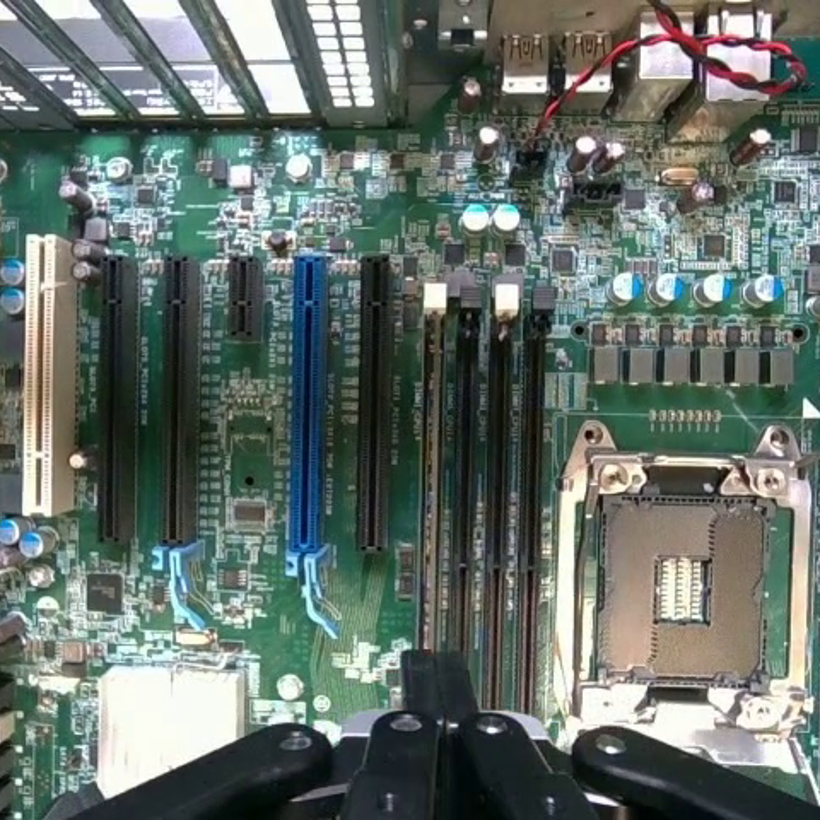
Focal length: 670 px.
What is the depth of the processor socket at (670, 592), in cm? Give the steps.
Real span ≈ 7.7 cm
Edge pixels: (557, 590), (808, 595)
Span in pixels = √((808 − 557)² + (595 − 590)²) = 251 px
Distance = focal length × real span ÷ span in pixels = 670 × 7.7 ÷ 251 = 20.6 cm
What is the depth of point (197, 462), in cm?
21.5
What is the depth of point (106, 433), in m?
0.21
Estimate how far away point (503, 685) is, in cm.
20.9
